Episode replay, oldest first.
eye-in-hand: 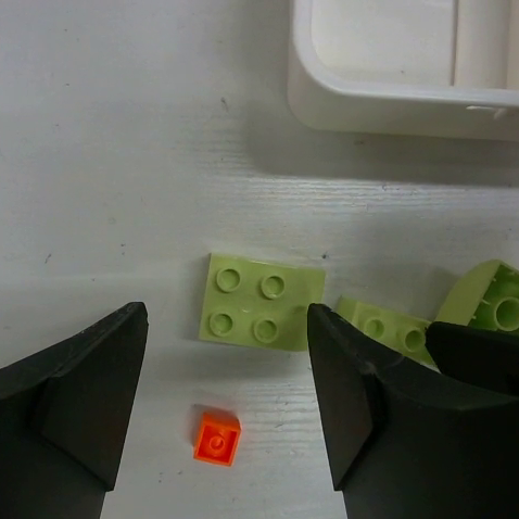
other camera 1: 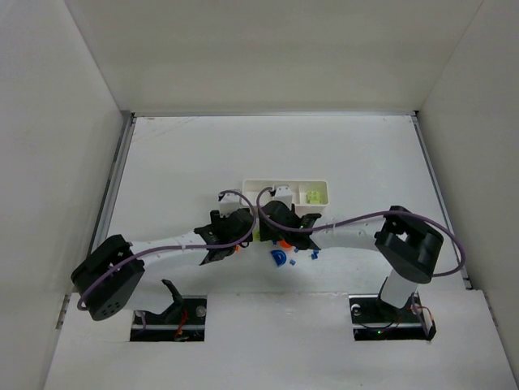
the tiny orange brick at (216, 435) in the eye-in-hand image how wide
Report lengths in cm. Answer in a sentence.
Side to side, the width of the tiny orange brick at (216, 435) in the eye-in-hand image is about 1.6 centimeters.

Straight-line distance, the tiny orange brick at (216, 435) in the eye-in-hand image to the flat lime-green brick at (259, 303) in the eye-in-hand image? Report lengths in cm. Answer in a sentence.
Between the tiny orange brick at (216, 435) in the eye-in-hand image and the flat lime-green brick at (259, 303) in the eye-in-hand image, the distance is 5.7 centimeters.

